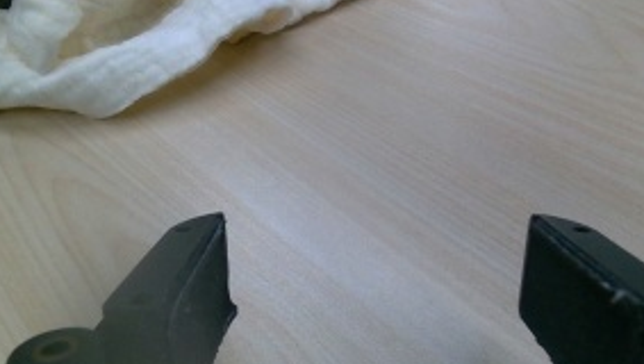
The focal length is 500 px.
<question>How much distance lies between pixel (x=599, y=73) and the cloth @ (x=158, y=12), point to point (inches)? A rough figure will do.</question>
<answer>7 inches.</answer>
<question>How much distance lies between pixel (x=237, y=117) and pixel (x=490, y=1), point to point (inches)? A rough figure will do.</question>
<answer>5 inches.</answer>
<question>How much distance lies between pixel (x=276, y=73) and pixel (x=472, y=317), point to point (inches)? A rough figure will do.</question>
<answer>5 inches.</answer>
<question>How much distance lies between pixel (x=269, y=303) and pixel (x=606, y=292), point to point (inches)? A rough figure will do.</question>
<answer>4 inches.</answer>
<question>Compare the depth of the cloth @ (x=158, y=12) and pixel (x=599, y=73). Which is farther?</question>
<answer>The cloth @ (x=158, y=12).</answer>
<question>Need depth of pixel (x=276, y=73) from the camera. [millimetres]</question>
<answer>200 millimetres.</answer>
